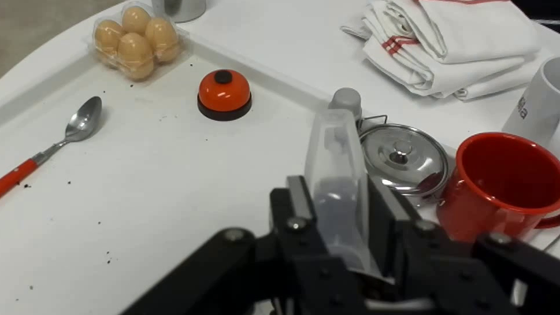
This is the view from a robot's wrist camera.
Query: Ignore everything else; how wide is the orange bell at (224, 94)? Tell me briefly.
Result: The orange bell at (224, 94) has a width of 2.6 inches.
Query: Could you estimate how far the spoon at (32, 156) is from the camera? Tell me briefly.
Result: The camera is separated from the spoon at (32, 156) by 19.6 inches.
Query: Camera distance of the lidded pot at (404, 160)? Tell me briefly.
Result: In this image, the depth of the lidded pot at (404, 160) is roughly 16.9 inches.
